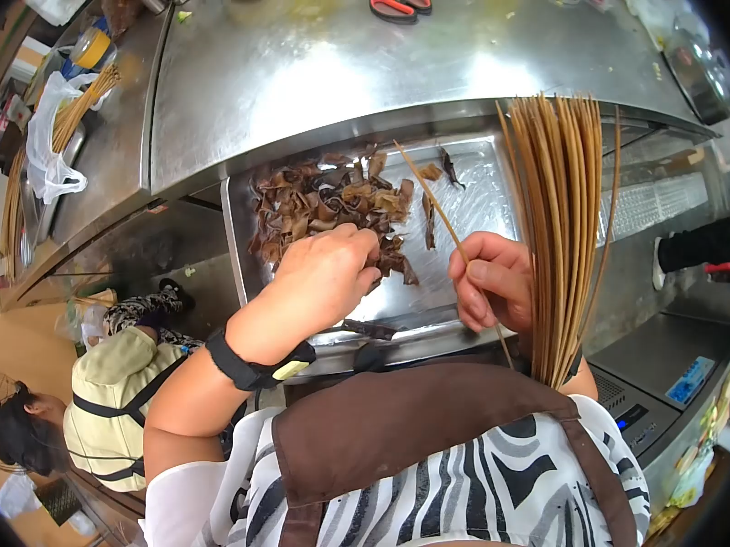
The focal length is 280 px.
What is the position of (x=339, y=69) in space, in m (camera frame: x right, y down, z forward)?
(-0.024, -0.218, 0.242)

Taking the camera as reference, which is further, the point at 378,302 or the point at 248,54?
the point at 378,302

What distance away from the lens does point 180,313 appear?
3.189 ft

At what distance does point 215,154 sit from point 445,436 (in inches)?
13.24

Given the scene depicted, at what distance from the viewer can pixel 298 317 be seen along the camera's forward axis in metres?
0.218

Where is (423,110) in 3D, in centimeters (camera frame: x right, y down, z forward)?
(7.9, -21.0, 31.4)

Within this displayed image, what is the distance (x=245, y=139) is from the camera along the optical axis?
0.839 feet

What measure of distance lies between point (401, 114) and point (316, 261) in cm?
22.8

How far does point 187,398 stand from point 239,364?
0.230 ft

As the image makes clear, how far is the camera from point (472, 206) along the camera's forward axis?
33.3 centimetres

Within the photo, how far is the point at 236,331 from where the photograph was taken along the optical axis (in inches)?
8.44

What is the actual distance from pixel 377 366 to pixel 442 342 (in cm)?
11.5

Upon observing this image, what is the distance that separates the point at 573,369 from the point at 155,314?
1168 millimetres

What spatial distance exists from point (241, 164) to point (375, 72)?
0.202 meters

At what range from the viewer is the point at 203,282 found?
108.0 cm

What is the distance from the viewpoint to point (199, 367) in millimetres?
206

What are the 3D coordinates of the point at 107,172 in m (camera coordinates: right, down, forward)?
(-0.369, -0.143, 0.254)

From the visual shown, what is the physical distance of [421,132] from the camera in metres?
0.332

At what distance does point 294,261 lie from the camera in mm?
237
